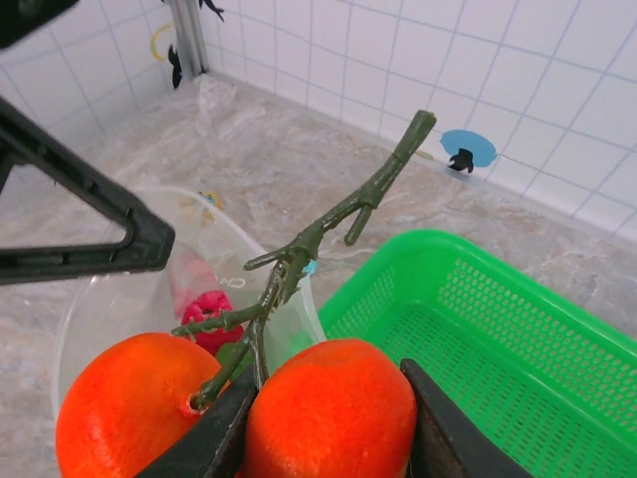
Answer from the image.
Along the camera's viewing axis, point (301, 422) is 6.6cm out.
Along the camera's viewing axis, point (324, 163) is 62.6cm out.
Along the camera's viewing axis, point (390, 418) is 6.9cm out.
